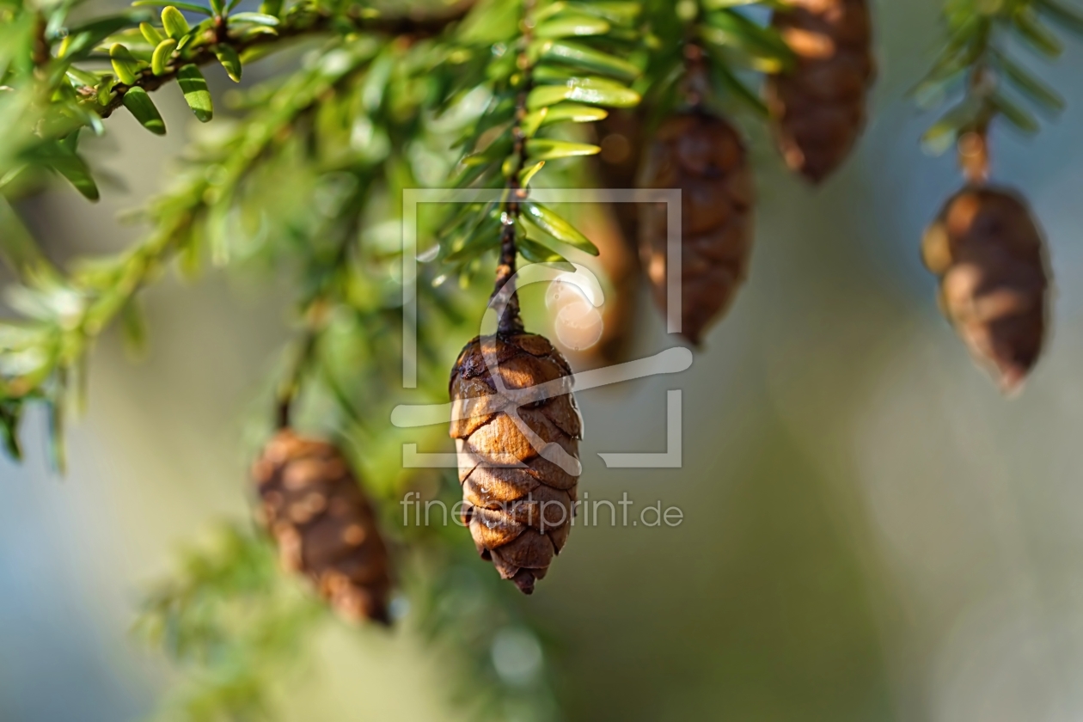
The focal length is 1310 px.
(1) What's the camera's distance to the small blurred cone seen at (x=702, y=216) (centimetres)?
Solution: 12.6 cm.
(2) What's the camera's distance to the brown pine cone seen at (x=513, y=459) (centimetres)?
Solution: 10.5 cm.
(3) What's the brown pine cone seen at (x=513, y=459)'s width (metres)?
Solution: 0.010 m.
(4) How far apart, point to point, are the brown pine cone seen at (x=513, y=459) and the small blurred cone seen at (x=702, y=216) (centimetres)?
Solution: 3.5 cm.
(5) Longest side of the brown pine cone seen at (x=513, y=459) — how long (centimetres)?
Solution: 2.1 cm.
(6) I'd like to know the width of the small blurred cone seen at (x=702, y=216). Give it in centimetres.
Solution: 1.1 cm.
